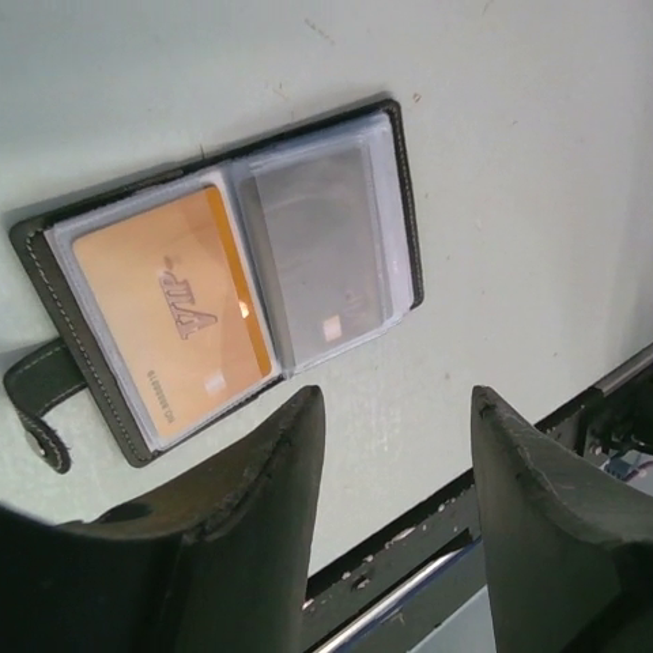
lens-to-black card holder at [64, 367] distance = 200mm.
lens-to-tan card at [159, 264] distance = 205mm.
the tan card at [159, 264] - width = 54mm.
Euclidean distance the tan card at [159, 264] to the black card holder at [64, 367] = 48mm.
